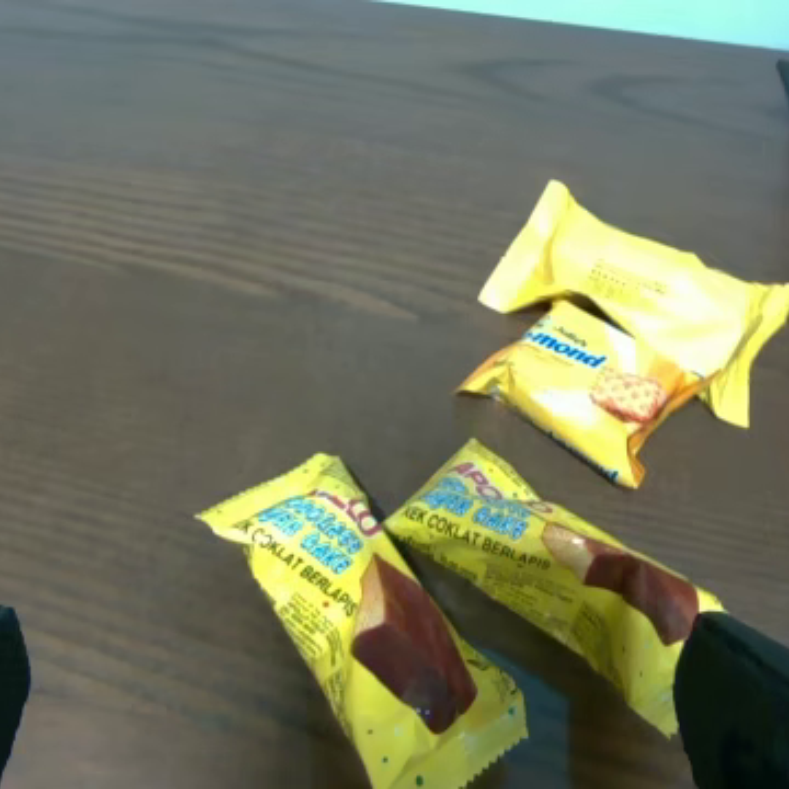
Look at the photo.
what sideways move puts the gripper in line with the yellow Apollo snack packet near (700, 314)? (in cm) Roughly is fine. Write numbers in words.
right by fourteen centimetres
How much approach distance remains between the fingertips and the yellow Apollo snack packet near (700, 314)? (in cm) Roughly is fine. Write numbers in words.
nineteen centimetres
